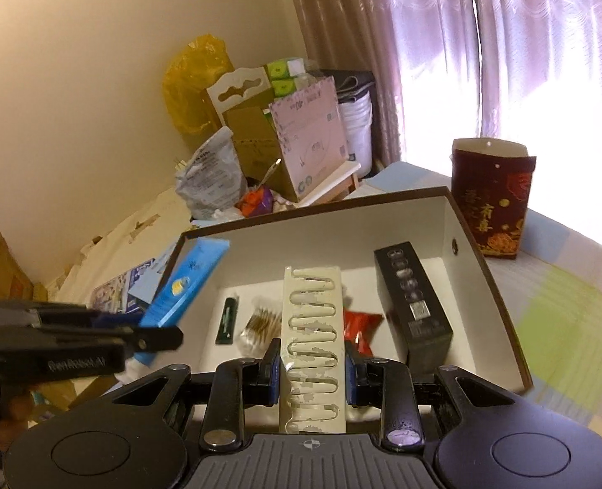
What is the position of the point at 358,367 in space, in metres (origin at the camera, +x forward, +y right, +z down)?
(0.100, 0.020, 0.042)

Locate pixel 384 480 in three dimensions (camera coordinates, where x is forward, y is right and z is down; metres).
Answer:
(0.042, 0.014, 0.041)

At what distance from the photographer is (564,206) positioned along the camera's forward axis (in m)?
0.986

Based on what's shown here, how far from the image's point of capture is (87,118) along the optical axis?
45.64 inches

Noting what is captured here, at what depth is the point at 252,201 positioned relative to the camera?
108.1 centimetres

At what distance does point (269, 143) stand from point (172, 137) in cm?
72.4

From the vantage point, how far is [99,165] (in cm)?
129.8

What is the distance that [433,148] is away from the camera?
140.0cm

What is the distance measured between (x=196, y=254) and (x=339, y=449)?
0.748 ft

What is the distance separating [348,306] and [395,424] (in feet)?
1.102

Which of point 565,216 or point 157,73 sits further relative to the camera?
point 157,73

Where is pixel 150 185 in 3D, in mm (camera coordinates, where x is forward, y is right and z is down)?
(1527, -808, -329)

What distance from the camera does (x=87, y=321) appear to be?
0.200 metres

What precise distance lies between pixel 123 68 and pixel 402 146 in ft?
4.790

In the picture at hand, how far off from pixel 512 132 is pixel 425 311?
1191 mm

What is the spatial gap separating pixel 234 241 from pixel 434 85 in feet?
4.140

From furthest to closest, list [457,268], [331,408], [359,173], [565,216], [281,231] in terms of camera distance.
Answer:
[359,173], [565,216], [281,231], [457,268], [331,408]

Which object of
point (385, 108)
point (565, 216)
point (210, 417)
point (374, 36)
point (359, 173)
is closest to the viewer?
point (210, 417)

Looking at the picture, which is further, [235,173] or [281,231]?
[235,173]

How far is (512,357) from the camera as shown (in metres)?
0.185

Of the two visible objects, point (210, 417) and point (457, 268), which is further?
point (457, 268)

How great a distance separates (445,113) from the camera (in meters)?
1.238

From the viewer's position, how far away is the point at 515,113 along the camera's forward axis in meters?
0.961
